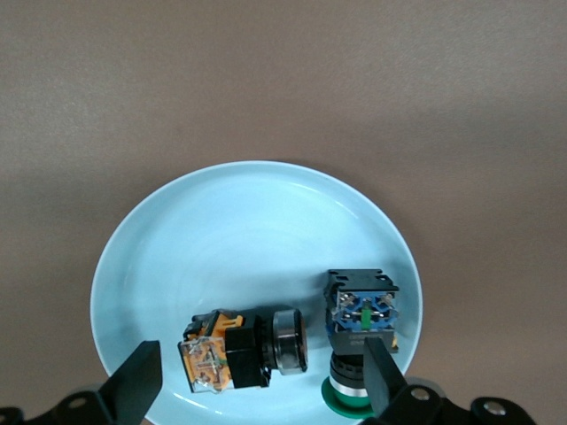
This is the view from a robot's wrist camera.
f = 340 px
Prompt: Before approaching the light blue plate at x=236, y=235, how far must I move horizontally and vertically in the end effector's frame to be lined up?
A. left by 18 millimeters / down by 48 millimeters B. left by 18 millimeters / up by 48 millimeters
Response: B

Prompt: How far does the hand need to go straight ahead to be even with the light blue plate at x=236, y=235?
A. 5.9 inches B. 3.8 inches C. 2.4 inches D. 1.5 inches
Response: D

